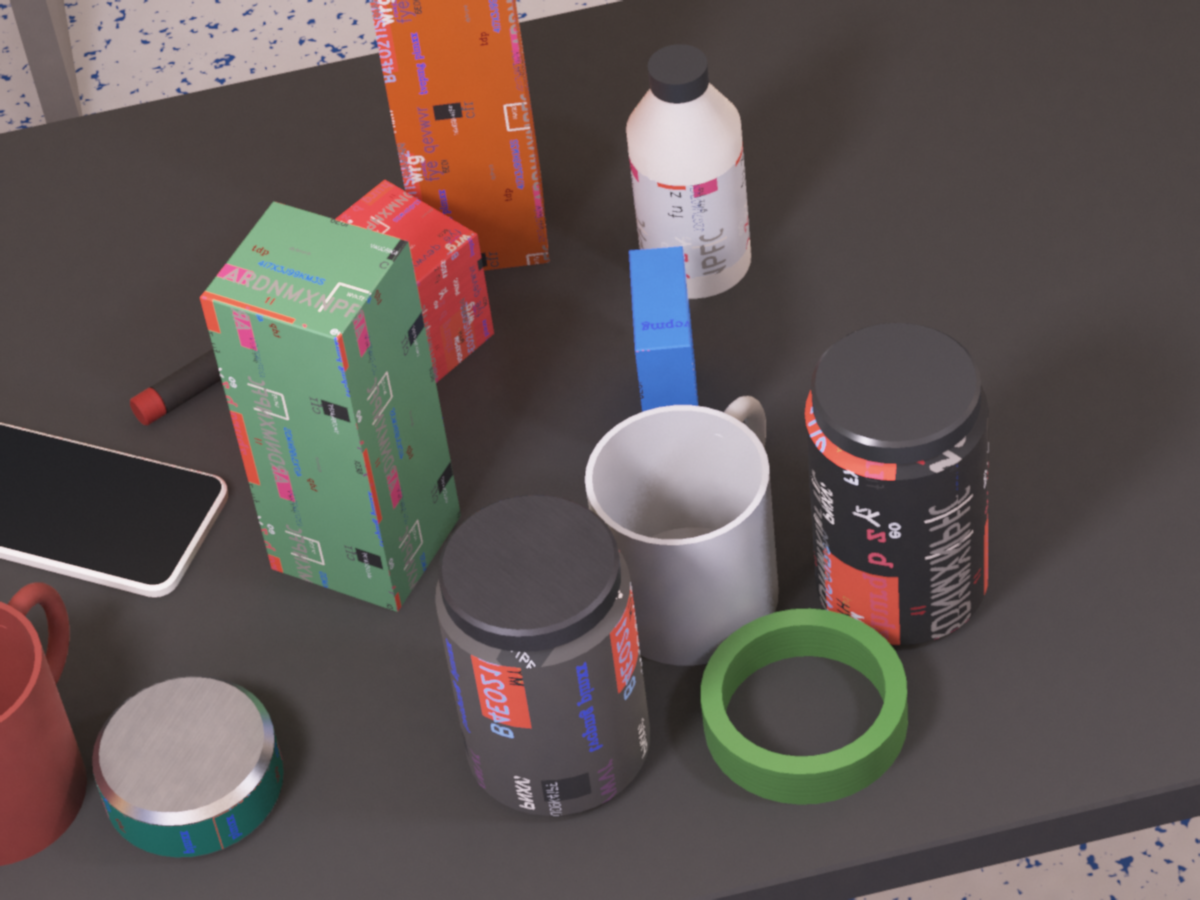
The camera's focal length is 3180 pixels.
Need depth of the spot at pixel <996, 378> from the camera. Use centimeters. Return JSON.
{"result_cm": 162}
Please estimate how far the spot at pixel <249, 721> lies from the box near <662, 328>. Use centimeters. Return JSON.
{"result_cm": 28}
Given 230 cm, is the can near <188, 766> nearer the camera than that? Return JSON.
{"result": true}
what depth is the box near <662, 328> at
Use centimeters. Return JSON.
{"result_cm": 154}
So how far away from us is the jar near <543, 654> in this picture (centimeters)? Return JSON.
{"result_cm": 138}
Is the mug near <35, 729> out past 200 cm from the camera? Return JSON.
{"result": false}
